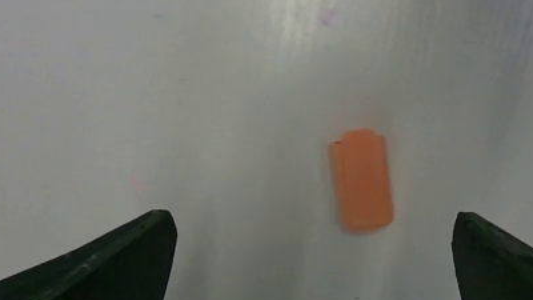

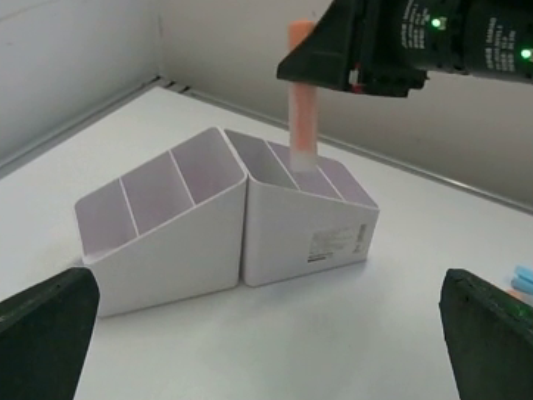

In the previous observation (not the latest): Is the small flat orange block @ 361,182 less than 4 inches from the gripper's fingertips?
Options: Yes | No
Yes
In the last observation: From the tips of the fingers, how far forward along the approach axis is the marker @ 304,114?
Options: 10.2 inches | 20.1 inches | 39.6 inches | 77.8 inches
10.2 inches
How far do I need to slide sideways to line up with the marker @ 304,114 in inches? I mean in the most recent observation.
Right 0.7 inches.
